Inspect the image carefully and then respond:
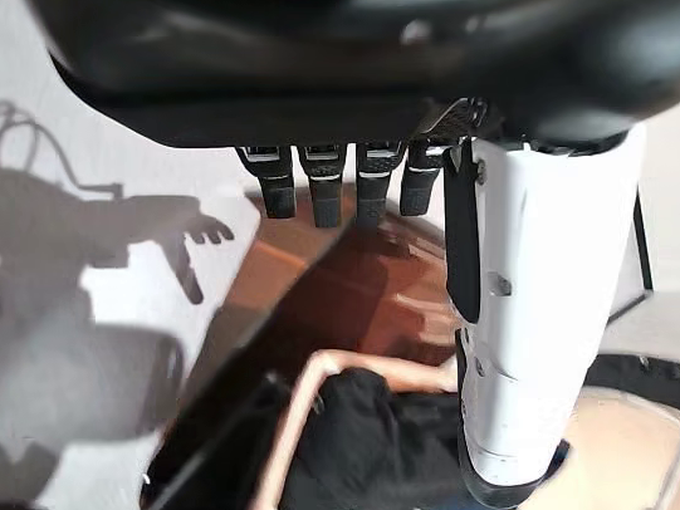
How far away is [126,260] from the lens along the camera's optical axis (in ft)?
1.713

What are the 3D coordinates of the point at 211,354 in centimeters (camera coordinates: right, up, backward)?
(-18.2, -14.1, -58.1)

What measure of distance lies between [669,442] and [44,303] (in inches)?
27.34

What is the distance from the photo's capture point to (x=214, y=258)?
582 millimetres

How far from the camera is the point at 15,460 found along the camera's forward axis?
0.477m

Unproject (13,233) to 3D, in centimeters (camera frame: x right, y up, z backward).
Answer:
(-36.8, 2.5, -46.5)

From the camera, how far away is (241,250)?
1.988ft

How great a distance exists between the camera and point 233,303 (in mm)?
599

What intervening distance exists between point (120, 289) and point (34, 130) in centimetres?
20.6

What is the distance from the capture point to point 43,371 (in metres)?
0.485

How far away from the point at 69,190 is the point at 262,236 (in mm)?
246

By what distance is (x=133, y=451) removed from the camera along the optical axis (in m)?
0.535

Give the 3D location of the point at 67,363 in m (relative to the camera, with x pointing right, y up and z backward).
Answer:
(-0.327, -0.130, -0.496)

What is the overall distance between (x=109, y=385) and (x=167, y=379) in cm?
6.7

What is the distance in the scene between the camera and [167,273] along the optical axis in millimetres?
549

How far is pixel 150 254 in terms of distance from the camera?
0.537 meters

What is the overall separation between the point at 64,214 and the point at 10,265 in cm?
7.9

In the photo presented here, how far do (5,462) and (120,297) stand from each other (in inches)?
8.57
